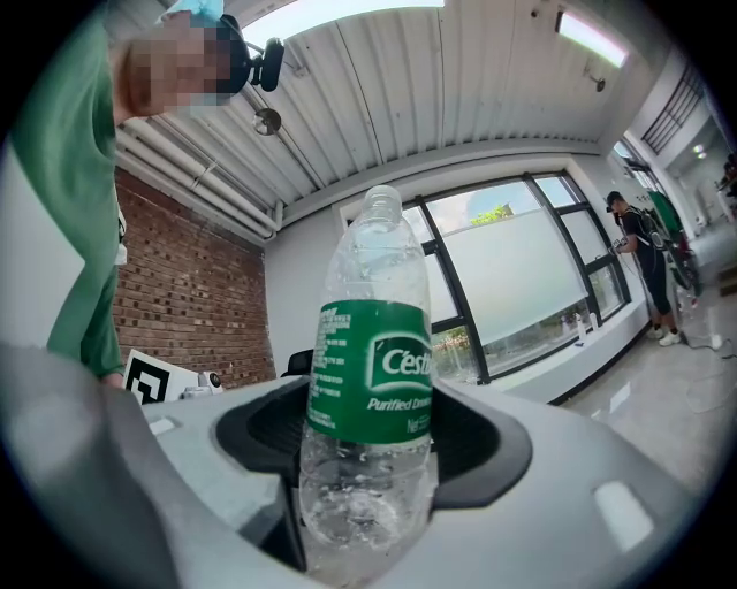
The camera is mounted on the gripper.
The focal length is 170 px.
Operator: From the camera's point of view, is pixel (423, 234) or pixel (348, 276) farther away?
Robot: Pixel (423, 234)
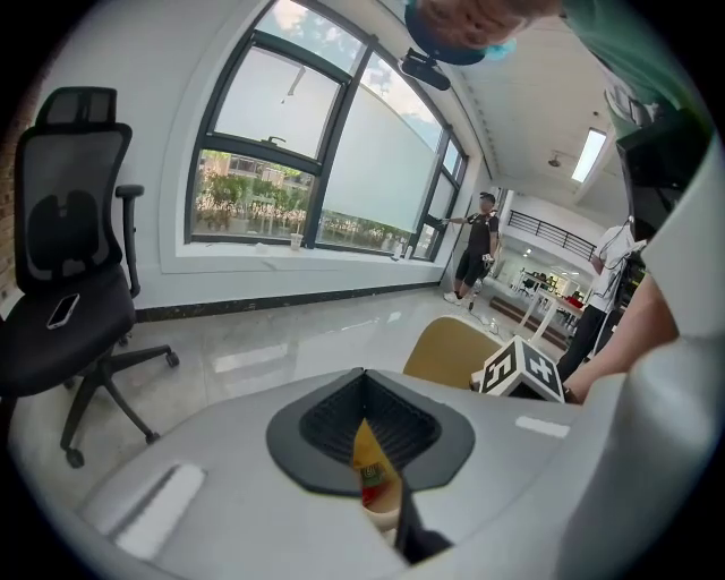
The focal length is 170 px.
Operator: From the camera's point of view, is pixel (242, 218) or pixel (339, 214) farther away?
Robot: Pixel (339, 214)
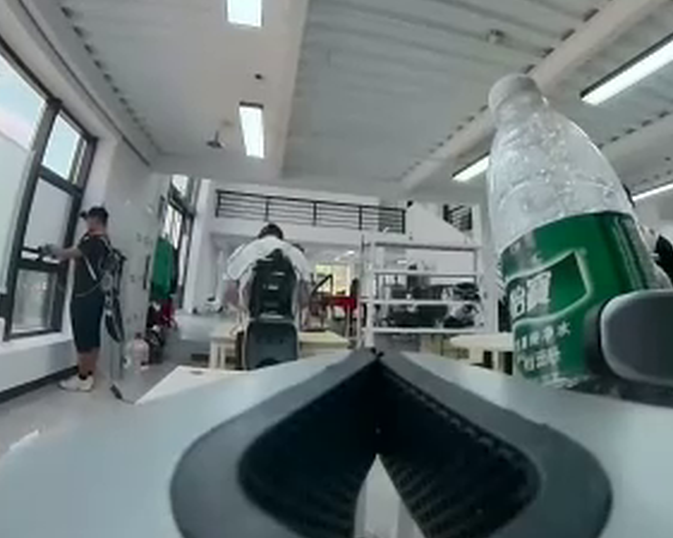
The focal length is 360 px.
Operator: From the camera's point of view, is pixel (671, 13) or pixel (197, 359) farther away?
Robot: Pixel (197, 359)
